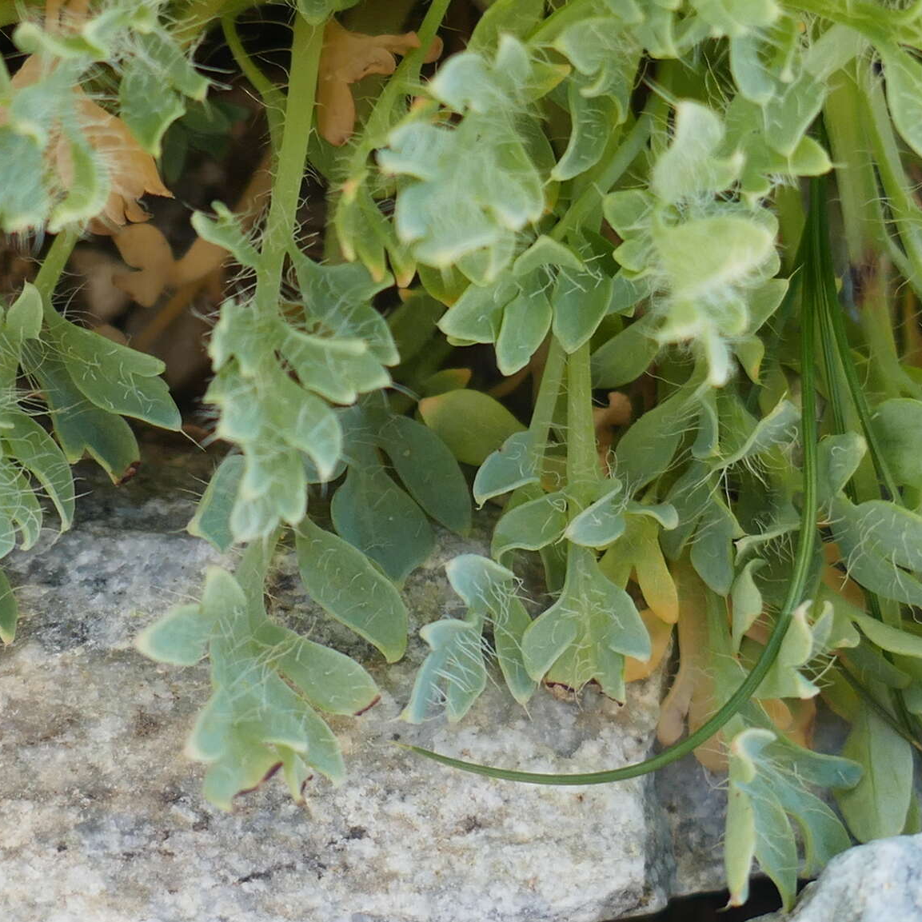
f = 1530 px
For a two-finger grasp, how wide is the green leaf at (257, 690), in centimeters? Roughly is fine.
Around 2 centimeters.
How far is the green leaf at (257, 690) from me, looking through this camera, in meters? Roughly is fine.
Around 0.13 meters.
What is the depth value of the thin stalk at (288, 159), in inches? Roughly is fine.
Around 6 inches.
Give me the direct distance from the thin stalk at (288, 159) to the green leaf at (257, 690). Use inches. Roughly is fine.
Around 2 inches.
